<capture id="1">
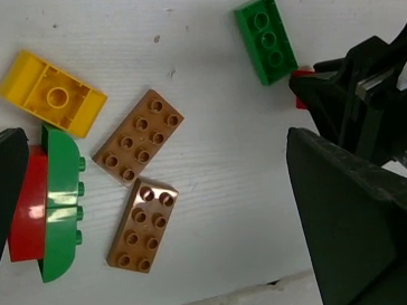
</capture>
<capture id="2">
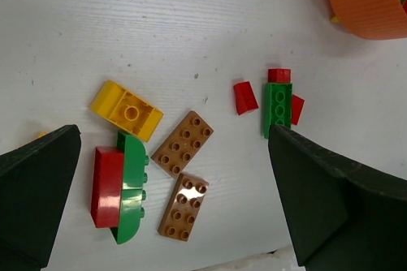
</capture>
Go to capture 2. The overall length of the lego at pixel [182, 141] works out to 6.2 cm.
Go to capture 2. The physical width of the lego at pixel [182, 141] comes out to 3.3 cm.
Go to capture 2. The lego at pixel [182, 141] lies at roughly 31.5 cm from the camera.
